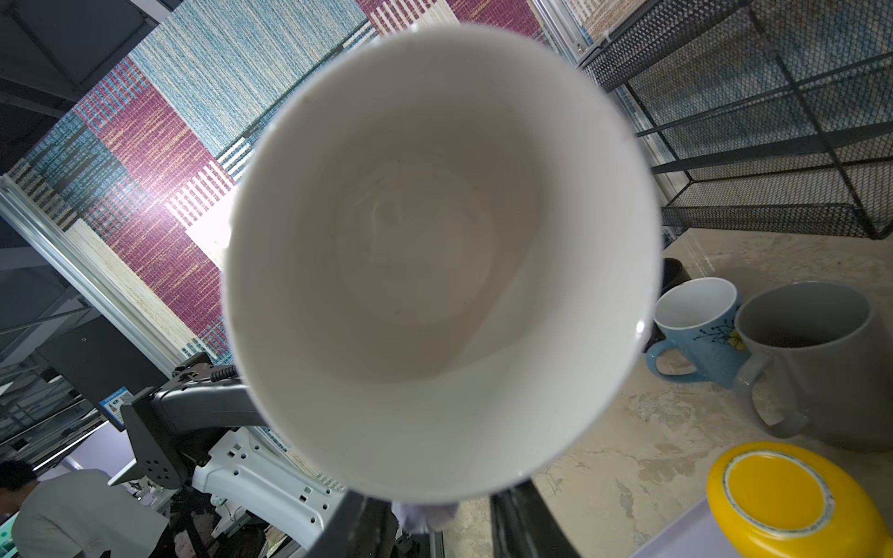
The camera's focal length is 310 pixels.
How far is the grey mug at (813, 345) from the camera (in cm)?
26.5
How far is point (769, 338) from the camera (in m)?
0.29
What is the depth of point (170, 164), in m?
0.61
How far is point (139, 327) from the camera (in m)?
0.65
